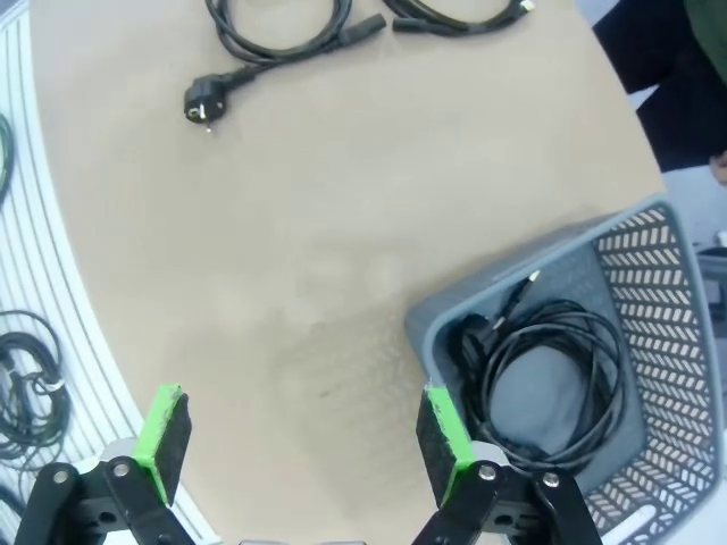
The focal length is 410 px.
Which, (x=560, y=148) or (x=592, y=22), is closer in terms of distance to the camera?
(x=560, y=148)

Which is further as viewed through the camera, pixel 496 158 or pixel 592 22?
pixel 592 22

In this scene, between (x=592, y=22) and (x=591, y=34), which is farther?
(x=592, y=22)

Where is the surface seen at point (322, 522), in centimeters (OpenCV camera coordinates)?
(-4.0, 23.3, 35.5)

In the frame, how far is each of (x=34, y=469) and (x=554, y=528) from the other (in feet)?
1.701

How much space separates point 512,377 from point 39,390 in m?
0.479

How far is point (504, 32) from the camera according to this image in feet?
1.147

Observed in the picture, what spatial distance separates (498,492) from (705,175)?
6.389 feet

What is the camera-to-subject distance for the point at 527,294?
357 millimetres

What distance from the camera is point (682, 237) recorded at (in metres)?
0.243

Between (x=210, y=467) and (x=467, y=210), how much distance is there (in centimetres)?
33.4

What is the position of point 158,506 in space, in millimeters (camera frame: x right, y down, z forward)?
(-45, 49, 74)

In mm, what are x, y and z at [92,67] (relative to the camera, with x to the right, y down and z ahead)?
(-280, -223, 320)

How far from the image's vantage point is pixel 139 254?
0.333 m

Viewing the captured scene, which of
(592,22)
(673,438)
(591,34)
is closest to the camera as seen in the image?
(673,438)

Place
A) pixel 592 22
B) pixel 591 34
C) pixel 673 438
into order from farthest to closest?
1. pixel 592 22
2. pixel 591 34
3. pixel 673 438

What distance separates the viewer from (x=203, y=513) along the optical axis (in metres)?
0.346

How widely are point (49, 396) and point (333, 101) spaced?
1.336 feet

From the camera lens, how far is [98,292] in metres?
0.331

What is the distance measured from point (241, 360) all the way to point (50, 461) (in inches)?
10.92

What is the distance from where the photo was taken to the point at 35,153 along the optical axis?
12.58 inches

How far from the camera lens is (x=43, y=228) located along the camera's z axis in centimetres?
32.4

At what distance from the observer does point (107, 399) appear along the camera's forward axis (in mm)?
335
